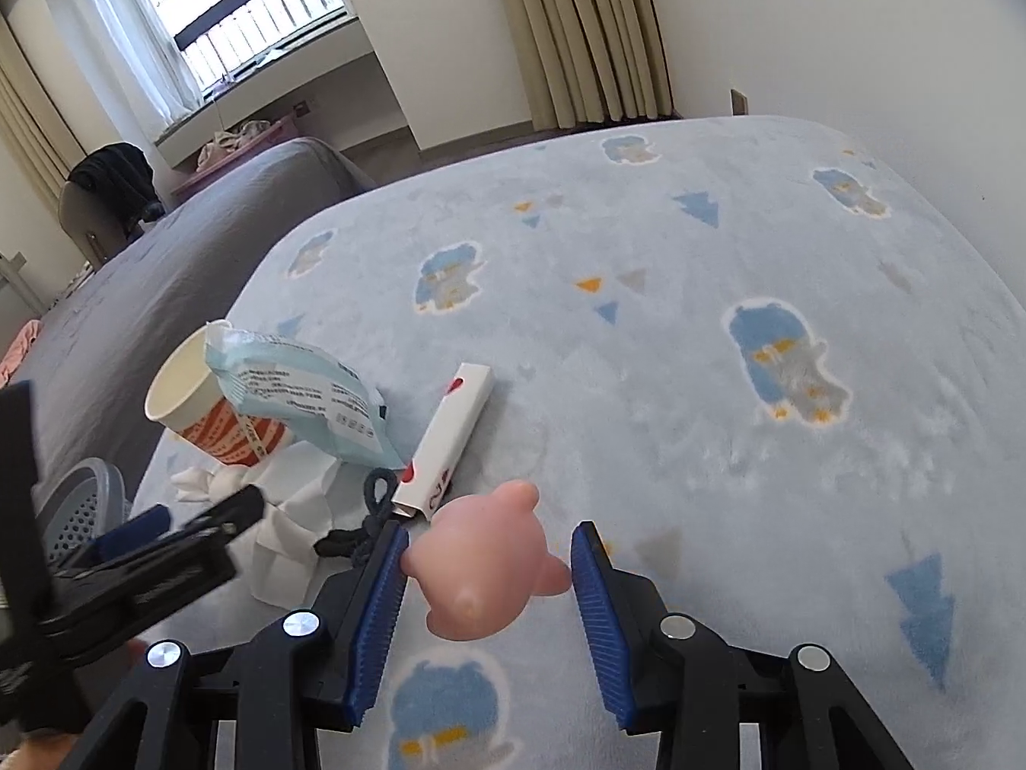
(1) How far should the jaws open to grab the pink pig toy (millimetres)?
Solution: around 32 mm
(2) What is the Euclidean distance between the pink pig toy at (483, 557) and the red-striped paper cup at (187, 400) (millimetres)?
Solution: around 190 mm
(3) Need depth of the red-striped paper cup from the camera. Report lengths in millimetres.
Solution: around 205 mm
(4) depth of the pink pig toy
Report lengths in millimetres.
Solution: around 103 mm
